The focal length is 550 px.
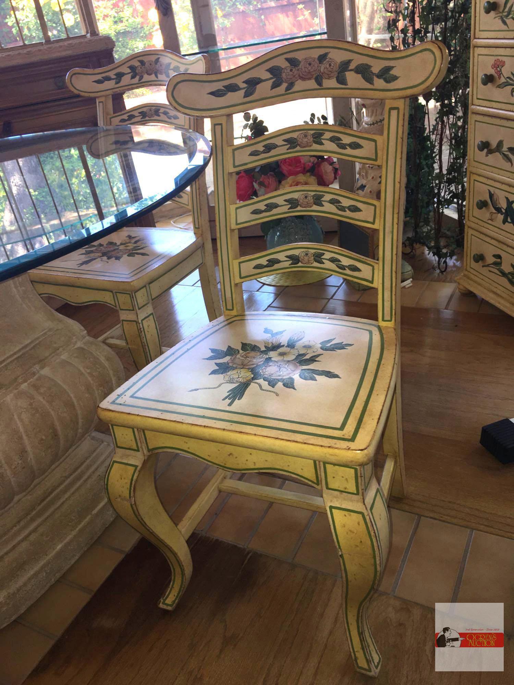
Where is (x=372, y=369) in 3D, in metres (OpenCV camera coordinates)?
(0.22, 0.05, 1.04)

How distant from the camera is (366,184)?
2.34 meters

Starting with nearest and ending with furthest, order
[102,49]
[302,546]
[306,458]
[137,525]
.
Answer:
[306,458]
[137,525]
[302,546]
[102,49]

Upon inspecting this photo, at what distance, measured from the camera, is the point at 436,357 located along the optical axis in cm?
194

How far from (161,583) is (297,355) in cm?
66

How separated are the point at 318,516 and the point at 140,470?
58cm

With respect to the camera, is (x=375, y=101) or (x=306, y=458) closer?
(x=306, y=458)

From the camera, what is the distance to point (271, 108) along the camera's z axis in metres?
2.79

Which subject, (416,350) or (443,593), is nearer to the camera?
(443,593)

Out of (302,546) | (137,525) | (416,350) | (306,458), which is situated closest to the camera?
(306,458)

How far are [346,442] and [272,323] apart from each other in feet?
1.50

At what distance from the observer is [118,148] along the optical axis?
5.12ft

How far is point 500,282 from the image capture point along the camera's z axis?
2.03 metres

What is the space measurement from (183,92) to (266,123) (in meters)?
1.79

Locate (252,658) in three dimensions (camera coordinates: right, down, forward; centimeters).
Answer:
(-1, 64, 112)

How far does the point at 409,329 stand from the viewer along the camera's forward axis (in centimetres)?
212

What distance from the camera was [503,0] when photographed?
1679 millimetres

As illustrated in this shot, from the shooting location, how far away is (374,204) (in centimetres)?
112

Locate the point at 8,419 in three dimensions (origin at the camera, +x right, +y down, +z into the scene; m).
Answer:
(-0.57, 0.18, 1.26)

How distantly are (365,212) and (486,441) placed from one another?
2.54ft

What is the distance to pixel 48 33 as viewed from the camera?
8.82ft

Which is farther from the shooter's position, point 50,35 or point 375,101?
point 50,35

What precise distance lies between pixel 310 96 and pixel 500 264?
119 centimetres
